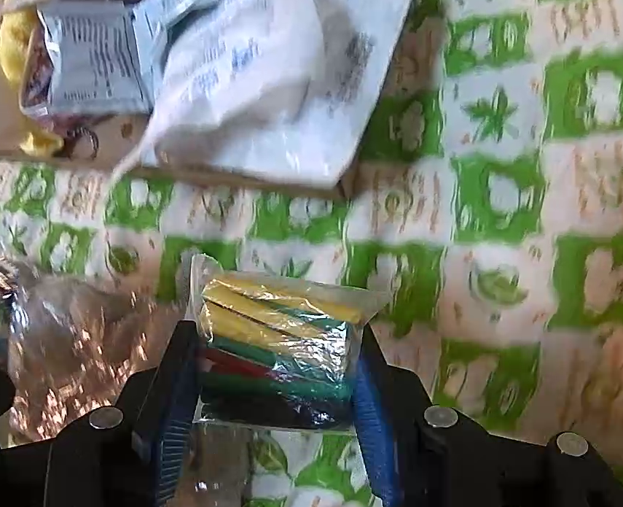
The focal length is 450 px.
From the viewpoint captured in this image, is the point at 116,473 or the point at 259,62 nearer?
the point at 116,473

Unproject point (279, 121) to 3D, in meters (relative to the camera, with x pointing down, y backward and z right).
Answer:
(-0.057, -0.191, -0.014)

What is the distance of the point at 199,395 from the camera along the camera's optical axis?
113mm

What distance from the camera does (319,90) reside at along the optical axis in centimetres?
19.0

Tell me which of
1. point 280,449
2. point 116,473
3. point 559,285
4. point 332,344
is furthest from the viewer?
point 280,449

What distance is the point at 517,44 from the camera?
19.4cm

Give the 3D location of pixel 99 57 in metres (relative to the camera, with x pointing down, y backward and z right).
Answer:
(-0.126, -0.252, -0.137)

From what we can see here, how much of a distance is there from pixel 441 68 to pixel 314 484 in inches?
8.67

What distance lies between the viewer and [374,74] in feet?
0.616

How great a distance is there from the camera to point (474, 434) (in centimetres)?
7.7

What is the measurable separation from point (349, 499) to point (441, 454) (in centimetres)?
13.2

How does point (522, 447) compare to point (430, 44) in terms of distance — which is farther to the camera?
point (430, 44)

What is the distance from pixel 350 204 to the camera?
8.96 inches

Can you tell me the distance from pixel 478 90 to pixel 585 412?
159 millimetres

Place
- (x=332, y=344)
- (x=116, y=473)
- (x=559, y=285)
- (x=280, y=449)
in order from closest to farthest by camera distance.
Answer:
(x=116, y=473)
(x=332, y=344)
(x=559, y=285)
(x=280, y=449)

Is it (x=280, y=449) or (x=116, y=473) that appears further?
(x=280, y=449)

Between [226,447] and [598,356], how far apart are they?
169 mm

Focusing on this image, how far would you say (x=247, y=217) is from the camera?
23.8 centimetres

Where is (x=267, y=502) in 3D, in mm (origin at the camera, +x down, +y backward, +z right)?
(123, -199, -19)

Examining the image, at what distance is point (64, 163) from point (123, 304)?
0.111 metres

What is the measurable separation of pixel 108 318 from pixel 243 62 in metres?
0.142

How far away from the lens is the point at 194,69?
7.74 inches

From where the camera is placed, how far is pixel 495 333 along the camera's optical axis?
17.7 centimetres
